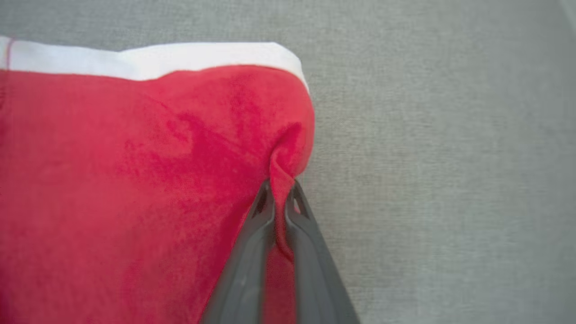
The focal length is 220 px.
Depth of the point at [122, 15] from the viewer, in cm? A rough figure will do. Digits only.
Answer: 14
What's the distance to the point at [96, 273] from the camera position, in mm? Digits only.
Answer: 102
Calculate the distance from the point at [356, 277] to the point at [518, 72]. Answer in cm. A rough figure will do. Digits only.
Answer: 22
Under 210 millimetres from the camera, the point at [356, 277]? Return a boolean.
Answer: True
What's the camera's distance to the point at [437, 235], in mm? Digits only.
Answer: 133
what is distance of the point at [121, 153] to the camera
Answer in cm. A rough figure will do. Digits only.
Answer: 12
